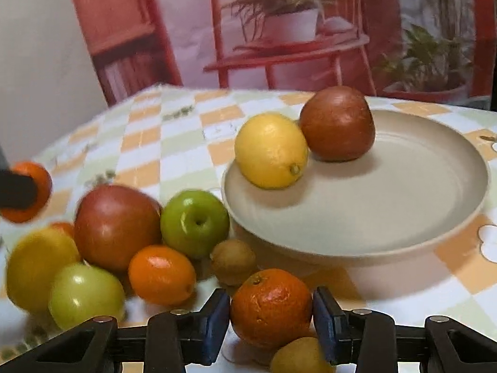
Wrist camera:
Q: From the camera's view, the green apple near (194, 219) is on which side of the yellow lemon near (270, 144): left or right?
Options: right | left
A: left
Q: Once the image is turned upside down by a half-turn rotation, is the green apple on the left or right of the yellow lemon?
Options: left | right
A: right
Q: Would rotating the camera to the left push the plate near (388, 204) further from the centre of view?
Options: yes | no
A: yes
